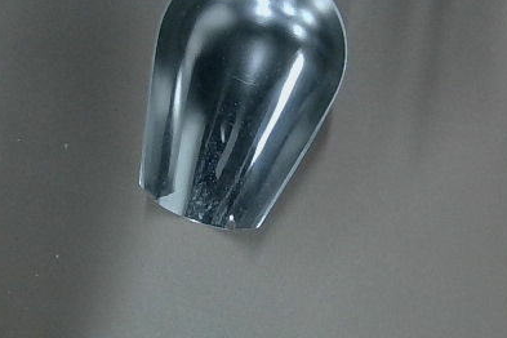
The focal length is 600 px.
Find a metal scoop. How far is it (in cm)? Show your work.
Pixel: (248, 69)
Edges: (160, 25), (344, 57)
Apparent size = √((344 − 160)² + (57 − 25)²) = 187 px
Real size ≈ 9.5 cm
Distance = focal length × real size / apparent size = 600 × 9.5 / 187 = 30.5 cm
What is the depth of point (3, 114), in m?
0.339
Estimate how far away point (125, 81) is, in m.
0.341
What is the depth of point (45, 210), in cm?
34.1
